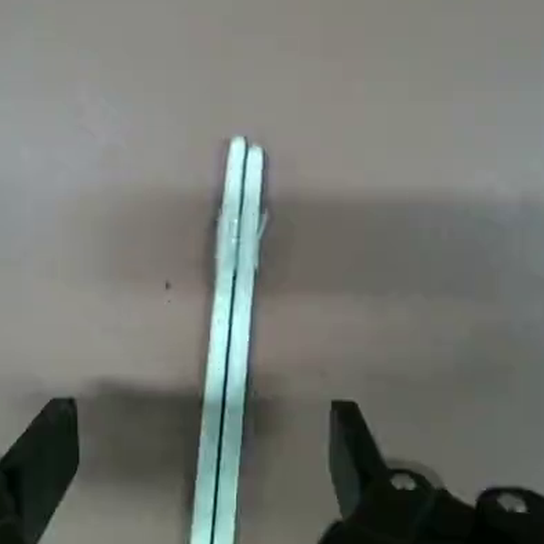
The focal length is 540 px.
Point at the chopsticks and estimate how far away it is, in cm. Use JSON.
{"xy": [234, 319], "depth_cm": 16.9}
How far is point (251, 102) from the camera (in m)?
0.17
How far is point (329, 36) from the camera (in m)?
0.17
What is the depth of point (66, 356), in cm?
16.9
